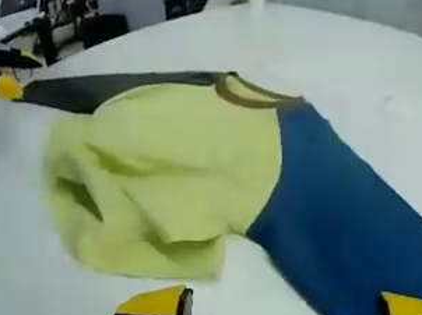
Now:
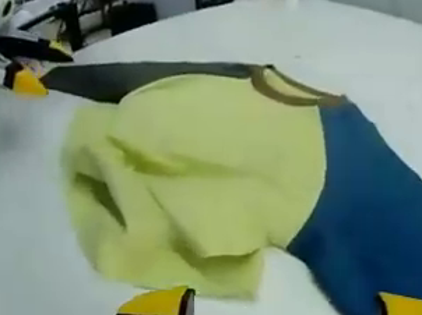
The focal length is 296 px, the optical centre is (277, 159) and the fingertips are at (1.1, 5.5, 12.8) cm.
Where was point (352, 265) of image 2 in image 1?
[310, 250]
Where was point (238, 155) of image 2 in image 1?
[202, 156]
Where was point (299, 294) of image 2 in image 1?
[259, 276]
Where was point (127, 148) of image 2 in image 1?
[103, 152]
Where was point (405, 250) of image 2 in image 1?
[358, 234]
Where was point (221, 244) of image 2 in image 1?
[184, 231]
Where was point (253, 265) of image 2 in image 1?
[215, 250]
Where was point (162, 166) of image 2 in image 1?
[134, 168]
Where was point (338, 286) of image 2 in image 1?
[296, 268]
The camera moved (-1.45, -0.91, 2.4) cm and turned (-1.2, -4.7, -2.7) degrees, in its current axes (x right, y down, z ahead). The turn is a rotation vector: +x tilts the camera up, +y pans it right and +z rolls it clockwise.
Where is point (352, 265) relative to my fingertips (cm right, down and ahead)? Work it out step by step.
Match in image 1: (310, 250)
Lens distortion: too large to triangulate
Depth ≈ 18.3 cm
Right of the camera ≈ 5.0 cm
Down from the camera ≈ 7.1 cm
From the fingertips = (right, down, depth) - fingertips = (5.0, 7.1, 18.3) - (1.1, 5.5, 12.8) = (3.9, 1.6, 5.5) cm
Would closing now pinch that exact spot? no
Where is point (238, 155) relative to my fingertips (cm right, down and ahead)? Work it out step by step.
Match in image 1: (202, 156)
Lens distortion: too large to triangulate
Depth ≈ 26.7 cm
Right of the camera = (x - centre x) · depth / focal length = (238 - 277) · 26.7 / 296 = -3.5 cm
Down from the camera = (y - centre y) · depth / focal length = (155 - 159) · 26.7 / 296 = -0.4 cm
From the fingertips = (right, down, depth) - fingertips = (-3.5, -0.4, 26.7) - (1.1, 5.5, 12.8) = (-4.6, -5.9, 13.9) cm
Would closing now pinch that exact spot? no
